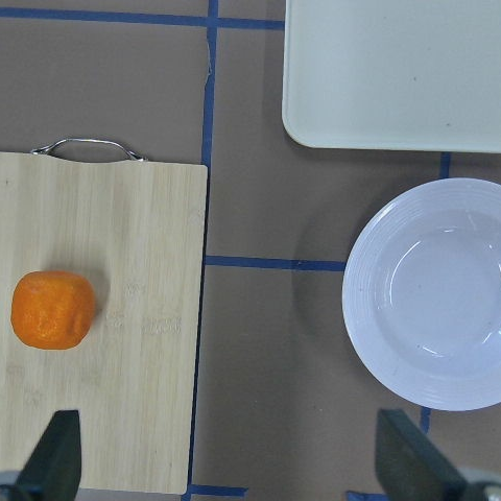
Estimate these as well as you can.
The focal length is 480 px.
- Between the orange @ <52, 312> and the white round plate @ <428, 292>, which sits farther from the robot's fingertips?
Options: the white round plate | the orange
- the white round plate
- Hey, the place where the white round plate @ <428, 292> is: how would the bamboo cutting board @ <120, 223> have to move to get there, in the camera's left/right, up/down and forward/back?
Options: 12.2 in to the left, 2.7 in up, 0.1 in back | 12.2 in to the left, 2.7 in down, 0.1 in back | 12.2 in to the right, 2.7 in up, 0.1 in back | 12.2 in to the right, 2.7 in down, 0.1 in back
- 12.2 in to the right, 2.7 in down, 0.1 in back
